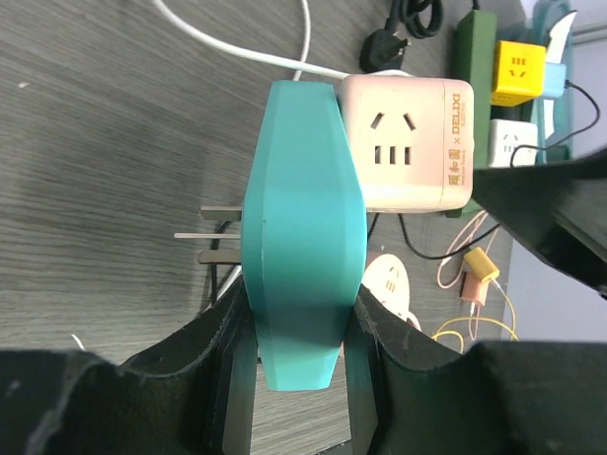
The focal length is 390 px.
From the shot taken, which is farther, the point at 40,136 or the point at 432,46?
the point at 432,46

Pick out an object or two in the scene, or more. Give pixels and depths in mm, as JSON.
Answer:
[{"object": "teal socket block", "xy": [302, 231], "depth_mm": 94}, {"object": "pink cube plug", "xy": [407, 143], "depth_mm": 159}]

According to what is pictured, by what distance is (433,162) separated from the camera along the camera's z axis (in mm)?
160

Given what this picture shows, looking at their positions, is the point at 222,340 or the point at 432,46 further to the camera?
the point at 432,46

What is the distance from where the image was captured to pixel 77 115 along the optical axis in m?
0.18

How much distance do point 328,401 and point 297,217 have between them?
29.3 centimetres

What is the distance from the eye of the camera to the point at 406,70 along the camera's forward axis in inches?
15.94

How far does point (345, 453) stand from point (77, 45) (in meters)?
0.38

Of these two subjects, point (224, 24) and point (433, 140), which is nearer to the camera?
point (433, 140)

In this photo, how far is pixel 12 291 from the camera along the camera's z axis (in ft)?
0.54

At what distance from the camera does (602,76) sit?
0.76 metres

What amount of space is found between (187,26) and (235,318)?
18.6 centimetres

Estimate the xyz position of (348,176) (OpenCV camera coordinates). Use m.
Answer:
(0.012, -0.014, 0.105)

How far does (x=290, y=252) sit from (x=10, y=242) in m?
0.14

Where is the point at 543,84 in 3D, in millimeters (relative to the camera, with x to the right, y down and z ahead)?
(295, -176, 470)

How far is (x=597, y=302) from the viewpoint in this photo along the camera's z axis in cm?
70.3

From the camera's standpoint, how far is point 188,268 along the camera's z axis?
0.23 metres

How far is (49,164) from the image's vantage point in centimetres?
17.3
